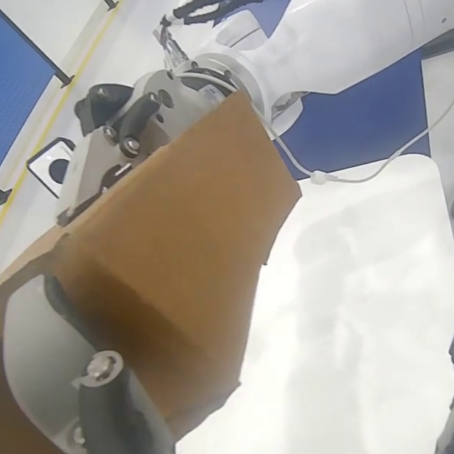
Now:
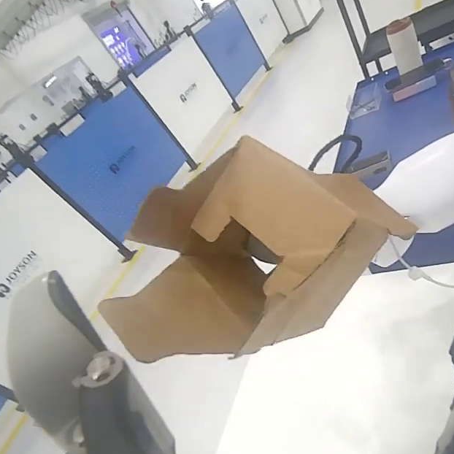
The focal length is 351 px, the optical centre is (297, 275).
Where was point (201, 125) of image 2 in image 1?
[68, 28]
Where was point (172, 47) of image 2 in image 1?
out of view
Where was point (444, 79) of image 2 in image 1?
out of view
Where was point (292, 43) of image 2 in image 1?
out of view
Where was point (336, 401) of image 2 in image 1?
hidden
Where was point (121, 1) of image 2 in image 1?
out of view
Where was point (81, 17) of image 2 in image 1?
out of view
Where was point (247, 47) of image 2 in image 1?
out of view
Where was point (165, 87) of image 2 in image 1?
out of view
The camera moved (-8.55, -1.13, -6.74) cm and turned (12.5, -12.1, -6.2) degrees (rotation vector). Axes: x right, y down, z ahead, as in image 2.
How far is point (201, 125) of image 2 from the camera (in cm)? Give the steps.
Match in image 1: (68, 28)
Lens distortion: too large to triangulate
Estimated depth ≈ 427.8 cm
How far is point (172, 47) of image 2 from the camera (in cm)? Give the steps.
Match in image 1: out of view, so can't triangulate
Estimated depth ≈ 401.0 cm
